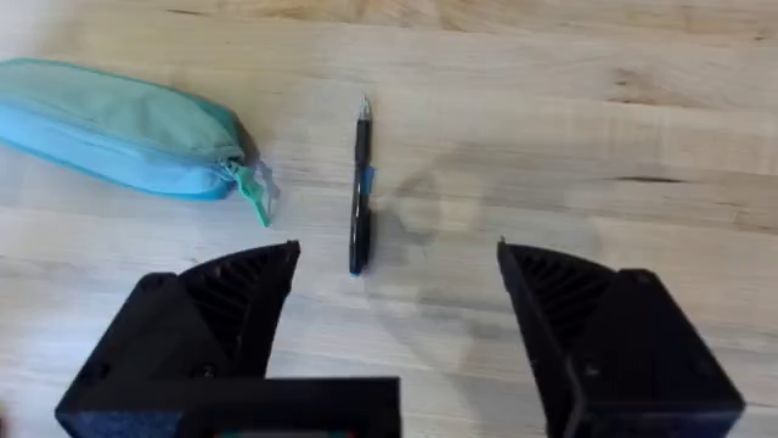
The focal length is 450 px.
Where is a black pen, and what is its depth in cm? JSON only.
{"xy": [360, 202], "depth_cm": 36.9}
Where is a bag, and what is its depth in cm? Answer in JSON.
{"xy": [112, 125], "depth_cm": 29.5}
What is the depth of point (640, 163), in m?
0.35
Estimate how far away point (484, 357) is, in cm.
37.4
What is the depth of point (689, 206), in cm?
35.2
